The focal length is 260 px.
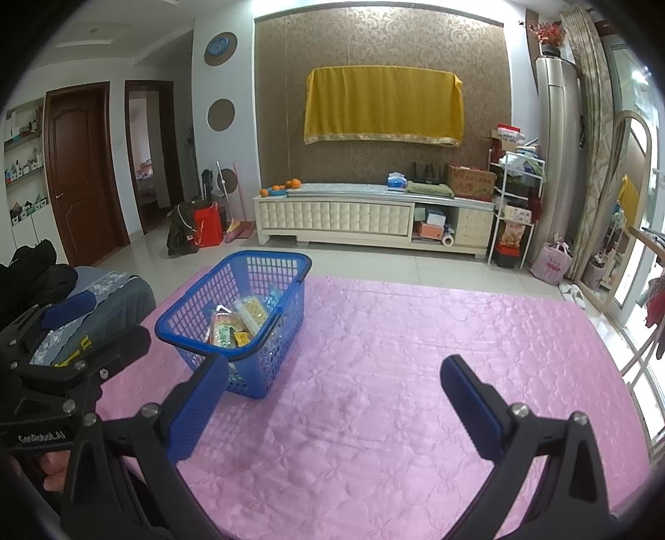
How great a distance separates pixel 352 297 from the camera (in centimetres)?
53.5

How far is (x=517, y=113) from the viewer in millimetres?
1166

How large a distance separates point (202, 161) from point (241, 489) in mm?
2338

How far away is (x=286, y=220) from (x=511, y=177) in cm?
152.0

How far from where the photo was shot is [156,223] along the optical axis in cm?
263.1

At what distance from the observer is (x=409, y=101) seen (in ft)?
4.358

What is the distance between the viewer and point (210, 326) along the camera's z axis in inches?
14.41

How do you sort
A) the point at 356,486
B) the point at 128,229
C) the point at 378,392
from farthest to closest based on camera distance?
1. the point at 128,229
2. the point at 378,392
3. the point at 356,486

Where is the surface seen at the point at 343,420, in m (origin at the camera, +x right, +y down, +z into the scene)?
(0.014, 0.179, 0.299)

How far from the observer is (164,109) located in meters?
2.247

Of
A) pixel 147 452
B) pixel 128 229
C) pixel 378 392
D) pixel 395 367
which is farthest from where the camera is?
pixel 128 229

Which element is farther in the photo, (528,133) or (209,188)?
(209,188)

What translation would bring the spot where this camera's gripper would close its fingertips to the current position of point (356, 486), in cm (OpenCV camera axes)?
(2.5, 19.3, 9.1)

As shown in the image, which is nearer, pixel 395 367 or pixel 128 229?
pixel 395 367

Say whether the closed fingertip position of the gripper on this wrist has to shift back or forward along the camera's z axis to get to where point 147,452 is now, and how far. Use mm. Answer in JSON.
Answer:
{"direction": "back", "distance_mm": 85}

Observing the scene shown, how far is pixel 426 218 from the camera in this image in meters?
1.516

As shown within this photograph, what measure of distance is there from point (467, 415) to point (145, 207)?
4.206m

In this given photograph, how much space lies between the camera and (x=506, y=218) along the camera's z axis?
1.296 m

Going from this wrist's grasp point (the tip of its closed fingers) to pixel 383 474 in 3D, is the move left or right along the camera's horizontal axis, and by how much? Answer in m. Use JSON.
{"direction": "right", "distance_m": 0.057}

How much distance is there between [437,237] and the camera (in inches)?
60.76

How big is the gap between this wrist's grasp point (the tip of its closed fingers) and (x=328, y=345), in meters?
0.299

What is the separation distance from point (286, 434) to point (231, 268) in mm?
312

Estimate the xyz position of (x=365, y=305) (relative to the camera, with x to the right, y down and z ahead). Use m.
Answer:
(0.064, 0.046, 0.512)

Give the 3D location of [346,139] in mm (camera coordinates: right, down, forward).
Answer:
(87, -993, 1566)

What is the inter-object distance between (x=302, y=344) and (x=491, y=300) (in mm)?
427

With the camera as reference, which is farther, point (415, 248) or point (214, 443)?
point (415, 248)

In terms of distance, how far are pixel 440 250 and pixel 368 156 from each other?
835 mm
